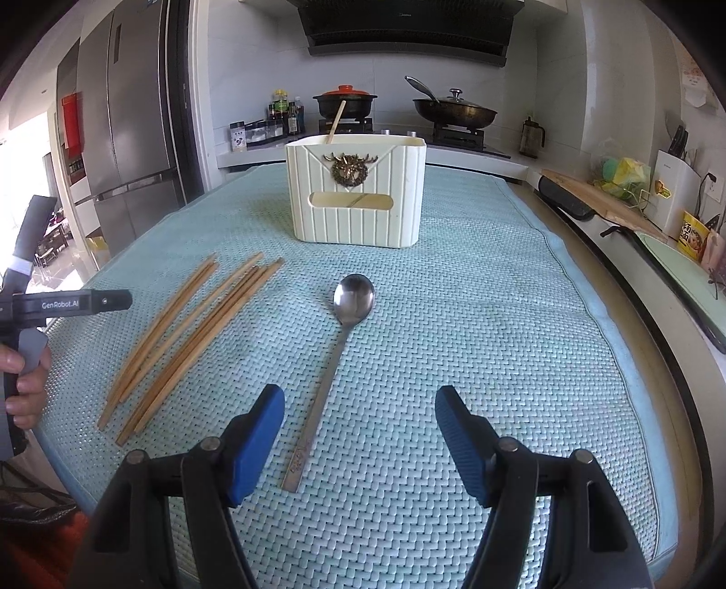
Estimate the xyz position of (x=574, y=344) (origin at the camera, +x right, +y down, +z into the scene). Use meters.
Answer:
(0.202, 0.029, 0.203)

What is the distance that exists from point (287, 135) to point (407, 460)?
1.357 meters

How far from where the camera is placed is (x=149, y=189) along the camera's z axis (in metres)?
0.841

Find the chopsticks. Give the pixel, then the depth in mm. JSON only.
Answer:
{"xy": [189, 343], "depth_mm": 210}

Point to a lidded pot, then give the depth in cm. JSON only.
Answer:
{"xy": [358, 106], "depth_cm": 83.3}

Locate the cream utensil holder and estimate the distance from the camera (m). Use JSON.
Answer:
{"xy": [358, 194], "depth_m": 0.292}

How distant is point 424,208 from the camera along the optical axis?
446 millimetres

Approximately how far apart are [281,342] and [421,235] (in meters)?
0.244

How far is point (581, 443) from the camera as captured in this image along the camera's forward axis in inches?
5.23

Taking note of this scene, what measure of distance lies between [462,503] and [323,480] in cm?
7.9

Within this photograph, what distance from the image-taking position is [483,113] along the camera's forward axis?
28.11 inches

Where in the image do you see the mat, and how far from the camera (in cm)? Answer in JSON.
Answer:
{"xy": [453, 326], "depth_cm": 22.8}

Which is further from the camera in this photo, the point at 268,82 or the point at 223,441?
the point at 268,82

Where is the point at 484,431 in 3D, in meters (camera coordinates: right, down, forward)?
(0.041, 0.039, 0.079)

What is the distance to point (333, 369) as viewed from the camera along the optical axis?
0.195 meters

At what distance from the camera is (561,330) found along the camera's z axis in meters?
0.216

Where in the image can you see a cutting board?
(598, 201)

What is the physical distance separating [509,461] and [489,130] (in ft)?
4.695

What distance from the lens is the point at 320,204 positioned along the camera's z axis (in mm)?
307

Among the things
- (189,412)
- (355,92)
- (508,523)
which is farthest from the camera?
(355,92)

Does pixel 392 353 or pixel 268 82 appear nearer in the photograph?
pixel 392 353

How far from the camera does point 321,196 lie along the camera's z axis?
0.300 m

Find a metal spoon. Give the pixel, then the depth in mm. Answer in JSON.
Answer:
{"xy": [351, 298], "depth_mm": 229}
